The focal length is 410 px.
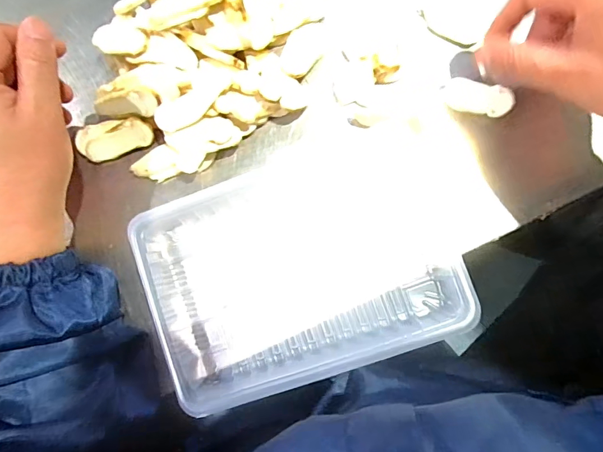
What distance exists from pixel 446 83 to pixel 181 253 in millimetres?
234

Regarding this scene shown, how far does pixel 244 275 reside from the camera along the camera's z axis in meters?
0.310

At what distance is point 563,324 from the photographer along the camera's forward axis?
48.7 cm

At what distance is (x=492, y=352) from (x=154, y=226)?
426 millimetres

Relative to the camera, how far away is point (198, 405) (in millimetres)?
275

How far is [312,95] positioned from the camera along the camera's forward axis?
0.306 meters

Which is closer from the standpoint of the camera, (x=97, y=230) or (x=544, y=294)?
(x=97, y=230)

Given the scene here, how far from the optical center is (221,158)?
1.032ft

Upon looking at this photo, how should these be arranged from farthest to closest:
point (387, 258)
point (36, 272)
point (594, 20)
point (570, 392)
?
point (570, 392) → point (387, 258) → point (36, 272) → point (594, 20)

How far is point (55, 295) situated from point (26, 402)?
65 millimetres

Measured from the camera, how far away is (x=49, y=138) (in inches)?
9.60

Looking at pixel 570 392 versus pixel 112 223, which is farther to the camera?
pixel 570 392

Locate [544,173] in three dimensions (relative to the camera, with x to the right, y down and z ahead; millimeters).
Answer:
(168, -36, 297)

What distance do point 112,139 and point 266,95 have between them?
125mm

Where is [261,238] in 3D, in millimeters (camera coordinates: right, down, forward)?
(-31, 10, 311)

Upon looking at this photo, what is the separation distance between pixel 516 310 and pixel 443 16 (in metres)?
0.356

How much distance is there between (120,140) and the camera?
12.11 inches

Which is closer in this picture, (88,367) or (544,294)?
(88,367)

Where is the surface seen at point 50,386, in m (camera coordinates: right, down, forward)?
(-0.157, 0.100, 0.245)

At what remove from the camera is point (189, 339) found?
0.299 m

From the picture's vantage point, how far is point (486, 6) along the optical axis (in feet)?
1.022

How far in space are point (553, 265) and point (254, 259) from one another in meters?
0.376

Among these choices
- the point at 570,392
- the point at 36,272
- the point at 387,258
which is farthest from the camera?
the point at 570,392
